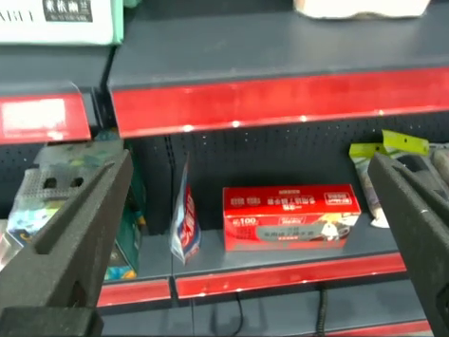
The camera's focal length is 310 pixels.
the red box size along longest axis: 23.7cm
